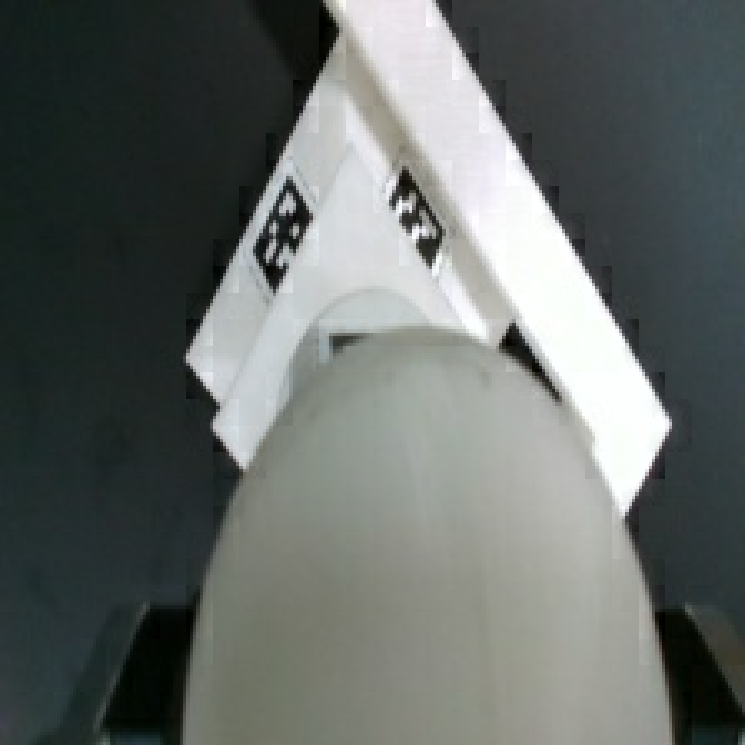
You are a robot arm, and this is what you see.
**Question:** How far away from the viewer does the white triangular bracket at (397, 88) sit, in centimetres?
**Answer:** 15.9 centimetres

